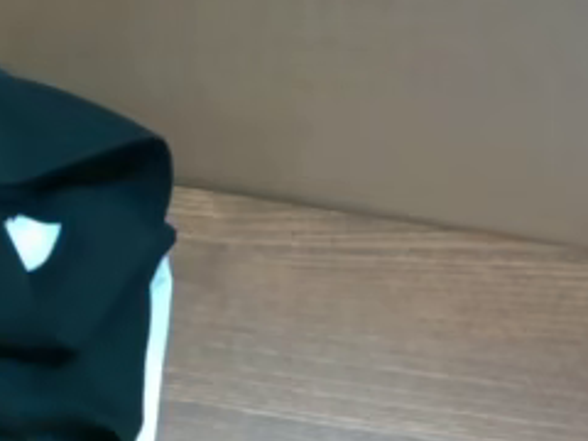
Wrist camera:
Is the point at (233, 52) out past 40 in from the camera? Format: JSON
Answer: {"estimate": false}
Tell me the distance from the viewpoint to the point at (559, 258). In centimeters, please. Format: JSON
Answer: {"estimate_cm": 60.3}
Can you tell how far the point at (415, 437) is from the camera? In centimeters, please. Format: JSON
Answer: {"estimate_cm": 48.8}
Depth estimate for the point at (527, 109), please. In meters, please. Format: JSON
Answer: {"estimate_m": 0.493}
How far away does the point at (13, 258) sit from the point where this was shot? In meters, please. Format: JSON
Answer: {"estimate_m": 0.326}
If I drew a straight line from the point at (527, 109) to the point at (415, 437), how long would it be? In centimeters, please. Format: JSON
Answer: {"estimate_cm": 20.2}
